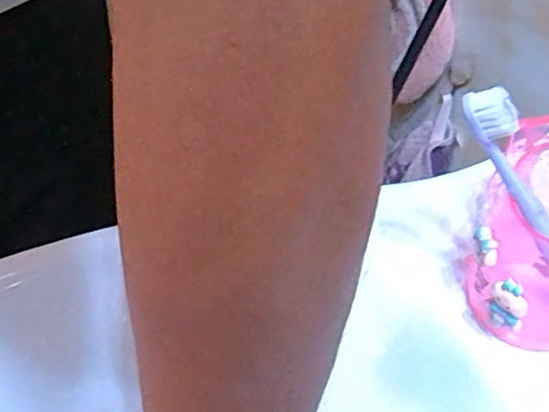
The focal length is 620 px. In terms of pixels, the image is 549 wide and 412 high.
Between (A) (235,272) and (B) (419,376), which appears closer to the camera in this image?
(A) (235,272)

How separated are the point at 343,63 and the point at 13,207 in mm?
422

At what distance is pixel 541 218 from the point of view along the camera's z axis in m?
0.28

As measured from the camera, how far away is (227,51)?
0.14 m

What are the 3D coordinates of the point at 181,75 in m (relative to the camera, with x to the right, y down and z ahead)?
(-0.022, -0.030, 0.146)

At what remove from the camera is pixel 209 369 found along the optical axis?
191mm

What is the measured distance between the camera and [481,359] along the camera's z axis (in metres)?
0.33

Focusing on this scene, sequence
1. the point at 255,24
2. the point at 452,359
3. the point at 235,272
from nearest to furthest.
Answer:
the point at 255,24 → the point at 235,272 → the point at 452,359

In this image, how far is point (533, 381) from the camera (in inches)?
12.65

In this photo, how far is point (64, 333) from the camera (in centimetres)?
37.6

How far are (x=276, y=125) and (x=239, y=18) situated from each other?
0.03m

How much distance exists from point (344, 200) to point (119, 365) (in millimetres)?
268

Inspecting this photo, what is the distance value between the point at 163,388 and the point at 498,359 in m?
0.20

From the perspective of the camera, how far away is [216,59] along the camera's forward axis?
14.0 cm

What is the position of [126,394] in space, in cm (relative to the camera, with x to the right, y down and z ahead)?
(-9.3, 11.9, 39.0)

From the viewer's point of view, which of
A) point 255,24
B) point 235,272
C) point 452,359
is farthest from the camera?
point 452,359

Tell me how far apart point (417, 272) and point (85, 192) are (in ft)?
0.93

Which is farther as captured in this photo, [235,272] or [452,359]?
[452,359]

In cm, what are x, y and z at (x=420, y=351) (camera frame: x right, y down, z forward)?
(8.0, 8.0, 34.3)

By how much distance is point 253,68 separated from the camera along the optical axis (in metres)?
0.14

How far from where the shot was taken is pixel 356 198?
6.78 inches

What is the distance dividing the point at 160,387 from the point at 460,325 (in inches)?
7.47
